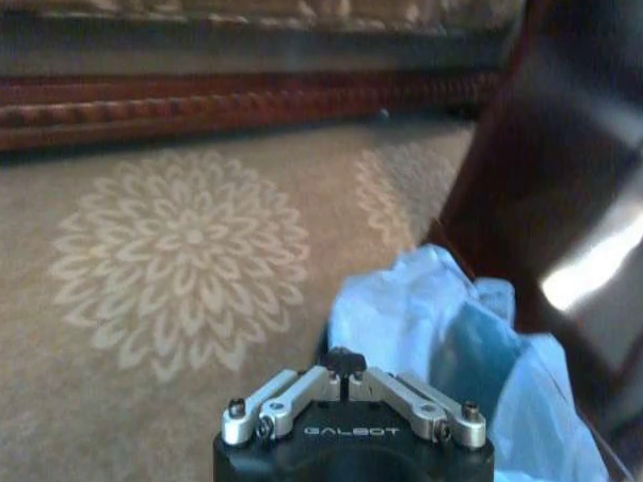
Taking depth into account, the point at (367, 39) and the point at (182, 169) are 48.0 cm apart.
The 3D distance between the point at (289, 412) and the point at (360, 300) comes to 16.9 cm.
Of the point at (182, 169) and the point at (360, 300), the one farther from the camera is the point at (182, 169).
